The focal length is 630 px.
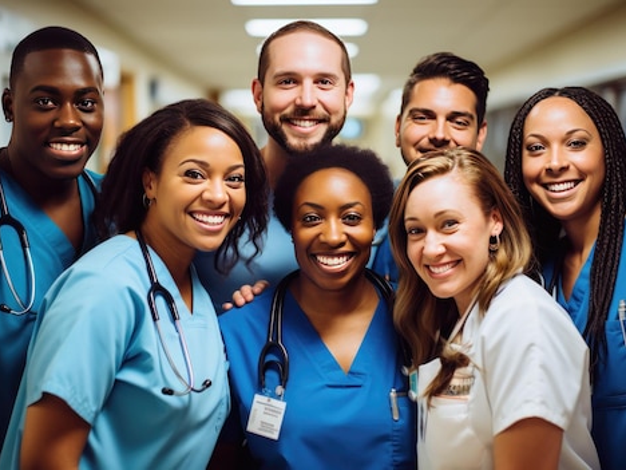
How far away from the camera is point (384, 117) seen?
13484 mm

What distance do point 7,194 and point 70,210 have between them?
0.42 ft

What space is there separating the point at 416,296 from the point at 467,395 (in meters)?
0.23

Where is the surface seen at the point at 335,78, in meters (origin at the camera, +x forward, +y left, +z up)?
(1.60, -0.06, 0.40)

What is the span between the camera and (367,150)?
4.49 feet

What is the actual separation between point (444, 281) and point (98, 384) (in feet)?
1.93

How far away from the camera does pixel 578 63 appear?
4476 millimetres

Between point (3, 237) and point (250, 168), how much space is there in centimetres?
47

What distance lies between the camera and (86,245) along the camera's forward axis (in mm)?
1310

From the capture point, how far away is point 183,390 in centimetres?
103

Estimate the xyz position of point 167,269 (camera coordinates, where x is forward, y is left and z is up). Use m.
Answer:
(1.15, 0.27, -0.06)

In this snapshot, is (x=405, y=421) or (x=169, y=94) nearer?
(x=405, y=421)

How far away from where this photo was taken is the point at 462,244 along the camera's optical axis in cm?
106

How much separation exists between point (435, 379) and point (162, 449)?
1.55 ft

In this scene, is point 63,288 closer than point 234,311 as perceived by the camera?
Yes

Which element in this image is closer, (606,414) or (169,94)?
(606,414)

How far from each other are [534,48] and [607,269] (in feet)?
14.6

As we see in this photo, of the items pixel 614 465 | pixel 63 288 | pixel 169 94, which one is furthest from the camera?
pixel 169 94

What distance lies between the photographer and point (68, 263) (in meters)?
1.26

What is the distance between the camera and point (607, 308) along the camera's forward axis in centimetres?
116

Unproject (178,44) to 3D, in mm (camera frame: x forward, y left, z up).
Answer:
(5063, 1085, 1533)

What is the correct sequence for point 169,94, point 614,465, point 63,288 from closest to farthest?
point 63,288
point 614,465
point 169,94

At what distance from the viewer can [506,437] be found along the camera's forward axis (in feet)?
3.05
